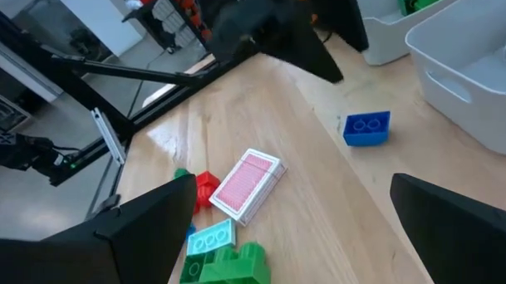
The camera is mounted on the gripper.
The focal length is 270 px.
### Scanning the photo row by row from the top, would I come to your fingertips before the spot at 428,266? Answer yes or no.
Yes

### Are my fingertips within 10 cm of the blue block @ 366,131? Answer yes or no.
No

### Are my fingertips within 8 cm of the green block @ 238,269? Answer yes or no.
No

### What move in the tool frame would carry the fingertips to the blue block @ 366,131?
Right 10.1 cm / down 4.2 cm / forward 18.8 cm

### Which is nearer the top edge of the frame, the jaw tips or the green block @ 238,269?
The jaw tips

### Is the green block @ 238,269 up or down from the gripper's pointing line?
Down

